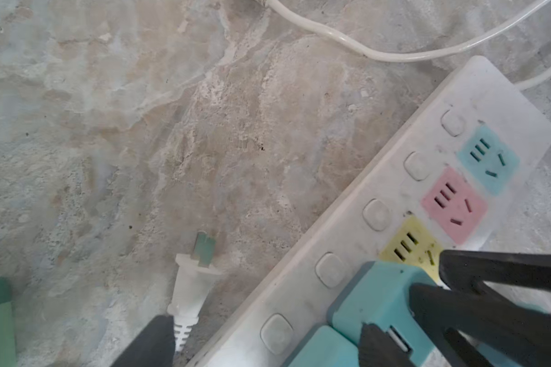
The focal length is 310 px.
Query: By how much, and which way, is the teal plug located at <373, 300> off to the side of the gripper?
Result: Right: 0.045 metres.
Query: How much more forward travel do the fingers need to be level with the teal plug located at <373, 300>?
Result: Around 0.028 metres.
Query: left or right of the gripper, the white power strip located at <394, 192>?
Result: Right.
Query: Along the gripper's pointing direction, how far is the fingertip plane from the white power strip located at <394, 192>?
Result: Around 0.090 metres.
